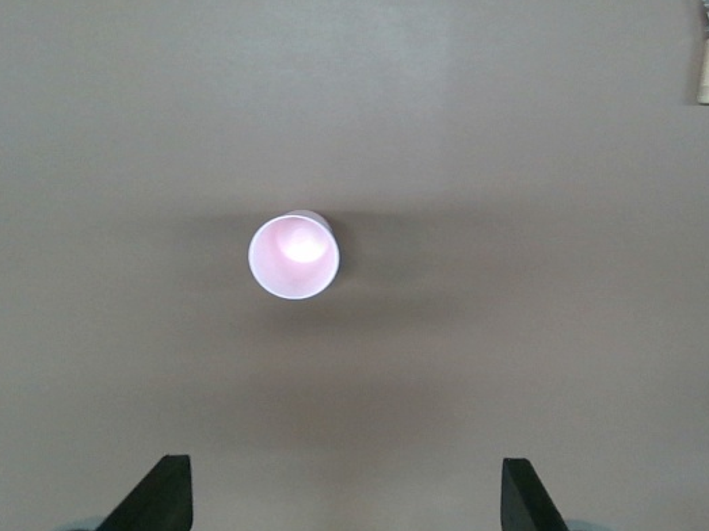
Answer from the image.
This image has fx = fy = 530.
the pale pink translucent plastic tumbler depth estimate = 21.3 inches
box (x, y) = can't see any box
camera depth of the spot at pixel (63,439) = 23.8 inches
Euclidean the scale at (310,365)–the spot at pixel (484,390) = not in the image
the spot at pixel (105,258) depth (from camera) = 21.4 inches
